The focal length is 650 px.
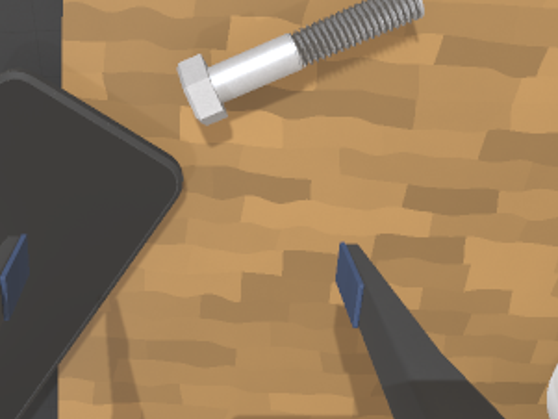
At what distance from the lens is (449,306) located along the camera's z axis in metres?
0.25

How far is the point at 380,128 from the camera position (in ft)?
0.72

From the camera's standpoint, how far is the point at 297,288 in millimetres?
241

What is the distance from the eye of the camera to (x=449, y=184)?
231 millimetres

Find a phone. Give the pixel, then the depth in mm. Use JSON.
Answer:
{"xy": [0, 190], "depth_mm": 201}

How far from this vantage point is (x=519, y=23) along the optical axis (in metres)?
0.21

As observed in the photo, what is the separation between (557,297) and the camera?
257mm

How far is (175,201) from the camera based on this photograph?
21.2cm

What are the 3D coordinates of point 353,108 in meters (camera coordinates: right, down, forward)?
(0.024, -0.033, 0.214)

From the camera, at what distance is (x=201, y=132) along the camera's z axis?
0.21 meters

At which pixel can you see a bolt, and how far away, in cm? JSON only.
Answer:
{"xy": [293, 50], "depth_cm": 18.8}
